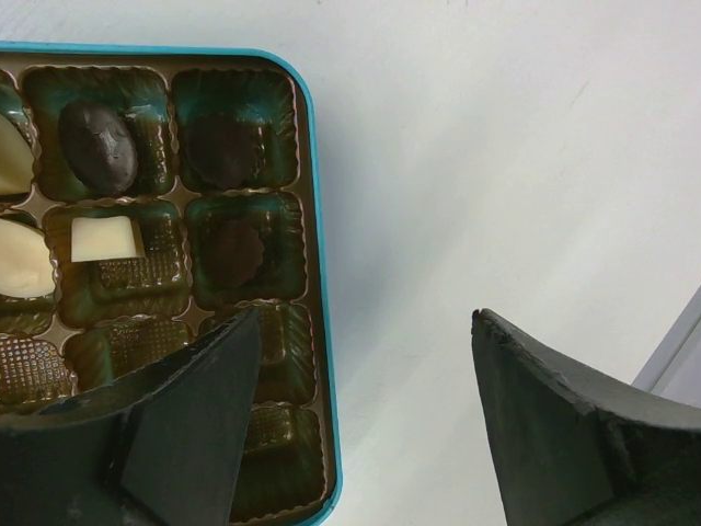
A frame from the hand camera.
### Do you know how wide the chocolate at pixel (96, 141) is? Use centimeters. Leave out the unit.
2.3

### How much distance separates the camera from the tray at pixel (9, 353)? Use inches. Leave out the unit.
7.1

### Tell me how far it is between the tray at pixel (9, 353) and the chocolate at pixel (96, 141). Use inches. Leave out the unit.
3.5

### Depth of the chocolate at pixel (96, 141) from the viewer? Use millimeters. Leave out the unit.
169

